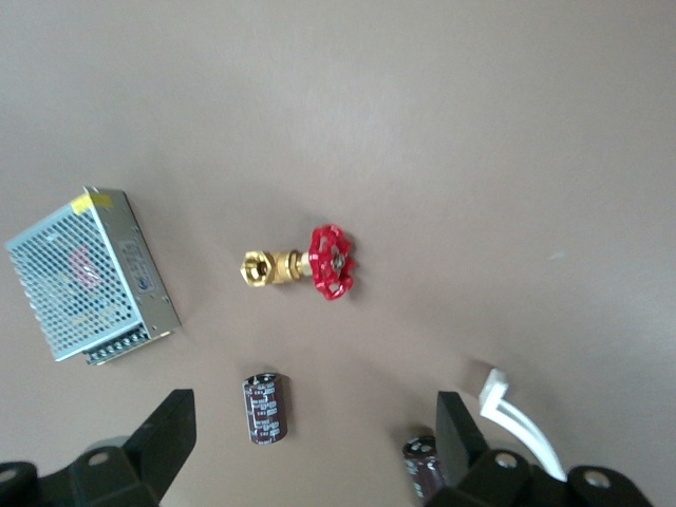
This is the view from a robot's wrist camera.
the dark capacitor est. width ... 2.8cm
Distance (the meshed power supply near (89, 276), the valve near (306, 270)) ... 18.1cm
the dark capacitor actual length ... 5.2cm
